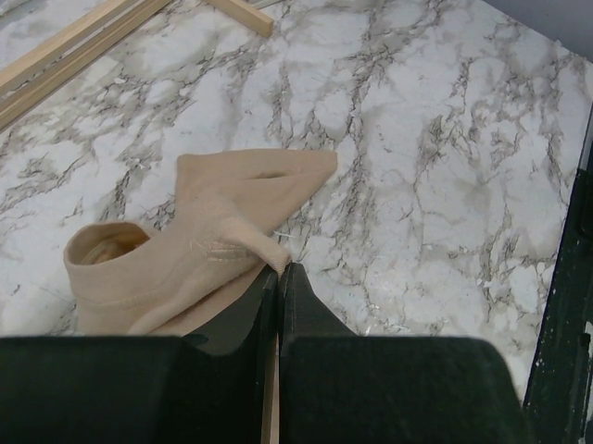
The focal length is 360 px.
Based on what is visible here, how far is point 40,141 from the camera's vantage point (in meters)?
0.372

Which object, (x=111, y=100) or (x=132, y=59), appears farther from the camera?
(x=132, y=59)

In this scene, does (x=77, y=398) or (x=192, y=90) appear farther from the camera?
(x=192, y=90)

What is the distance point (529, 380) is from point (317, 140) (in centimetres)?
35.3

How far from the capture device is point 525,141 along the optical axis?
20.13 inches

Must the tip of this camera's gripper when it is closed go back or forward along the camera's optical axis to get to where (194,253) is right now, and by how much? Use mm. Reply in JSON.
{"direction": "forward", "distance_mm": 28}

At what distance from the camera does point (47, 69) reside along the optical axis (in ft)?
1.224

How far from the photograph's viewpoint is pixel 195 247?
177 millimetres

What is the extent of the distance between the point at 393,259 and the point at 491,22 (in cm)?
48.4

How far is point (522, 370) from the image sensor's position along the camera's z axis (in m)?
0.380

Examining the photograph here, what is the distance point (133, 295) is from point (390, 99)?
418 millimetres

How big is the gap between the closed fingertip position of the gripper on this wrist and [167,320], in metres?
0.080

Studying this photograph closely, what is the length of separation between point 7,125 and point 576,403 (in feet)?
2.163

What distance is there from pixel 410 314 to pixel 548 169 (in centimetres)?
31.2

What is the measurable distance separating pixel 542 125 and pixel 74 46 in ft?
2.046

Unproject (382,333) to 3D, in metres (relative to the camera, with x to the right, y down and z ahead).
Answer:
(0.083, 0.108, 0.367)

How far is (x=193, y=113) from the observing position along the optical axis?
0.421 meters

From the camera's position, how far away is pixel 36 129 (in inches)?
14.79

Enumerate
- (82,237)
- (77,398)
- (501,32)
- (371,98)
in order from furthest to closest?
(501,32), (371,98), (82,237), (77,398)

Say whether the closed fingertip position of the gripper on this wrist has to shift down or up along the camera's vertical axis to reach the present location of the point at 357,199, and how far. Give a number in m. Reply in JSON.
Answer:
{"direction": "up", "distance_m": 0.050}

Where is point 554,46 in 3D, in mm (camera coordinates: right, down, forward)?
(434, -307, 612)

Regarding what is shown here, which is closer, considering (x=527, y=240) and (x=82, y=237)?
(x=82, y=237)

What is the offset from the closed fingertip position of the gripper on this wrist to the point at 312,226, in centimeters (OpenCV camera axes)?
(2.1, -1.9, 24.7)

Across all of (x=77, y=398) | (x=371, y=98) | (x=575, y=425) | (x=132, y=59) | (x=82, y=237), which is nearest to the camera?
(x=77, y=398)

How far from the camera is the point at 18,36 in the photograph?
16.34 inches

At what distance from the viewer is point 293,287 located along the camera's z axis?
0.368ft

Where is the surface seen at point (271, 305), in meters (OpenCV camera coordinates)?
(-0.008, 0.021, 0.097)
